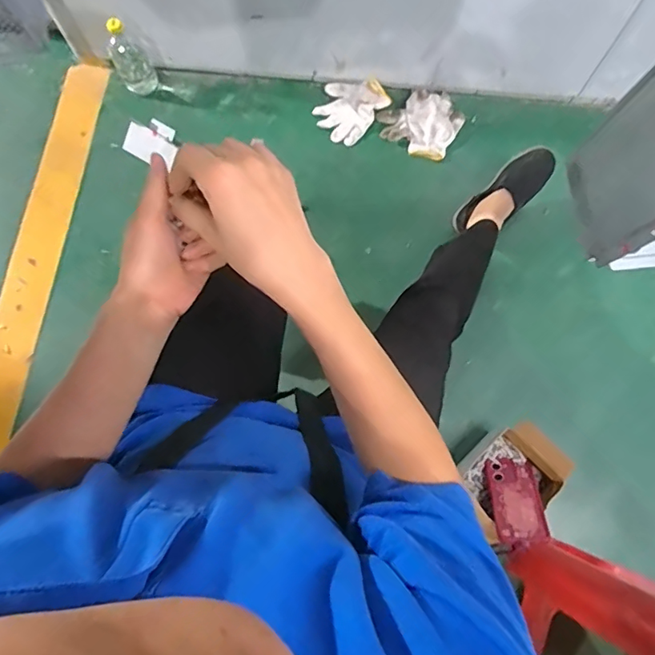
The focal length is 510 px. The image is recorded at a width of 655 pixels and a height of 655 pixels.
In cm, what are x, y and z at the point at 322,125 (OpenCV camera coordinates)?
(-1.2, -48.4, 122.6)

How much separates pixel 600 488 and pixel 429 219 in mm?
675

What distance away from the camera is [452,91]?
1236mm

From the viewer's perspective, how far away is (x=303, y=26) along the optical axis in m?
1.120

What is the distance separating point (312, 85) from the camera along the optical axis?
1254 mm

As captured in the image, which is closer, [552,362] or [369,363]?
[369,363]

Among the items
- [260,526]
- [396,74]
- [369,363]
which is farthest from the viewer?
[396,74]

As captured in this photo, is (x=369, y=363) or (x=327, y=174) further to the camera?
(x=327, y=174)

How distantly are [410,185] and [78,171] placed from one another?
78.1cm

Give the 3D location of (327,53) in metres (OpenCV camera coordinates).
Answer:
(-0.001, -0.629, 1.175)

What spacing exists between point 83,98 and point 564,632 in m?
1.527

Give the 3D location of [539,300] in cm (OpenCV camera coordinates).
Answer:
(45.8, -5.8, 110.9)

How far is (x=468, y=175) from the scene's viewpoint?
1.195 m

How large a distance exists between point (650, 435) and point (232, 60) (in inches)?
49.61

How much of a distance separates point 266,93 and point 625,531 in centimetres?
125.1

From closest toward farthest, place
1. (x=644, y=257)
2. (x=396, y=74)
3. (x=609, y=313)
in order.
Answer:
(x=644, y=257) → (x=609, y=313) → (x=396, y=74)

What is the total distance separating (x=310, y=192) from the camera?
1.173 meters

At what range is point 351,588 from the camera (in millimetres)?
257

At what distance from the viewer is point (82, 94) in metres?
1.236

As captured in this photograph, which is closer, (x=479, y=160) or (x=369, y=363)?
(x=369, y=363)

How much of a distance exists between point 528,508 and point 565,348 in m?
0.384

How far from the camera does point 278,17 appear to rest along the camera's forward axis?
1107 millimetres

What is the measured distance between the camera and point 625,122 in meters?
0.364
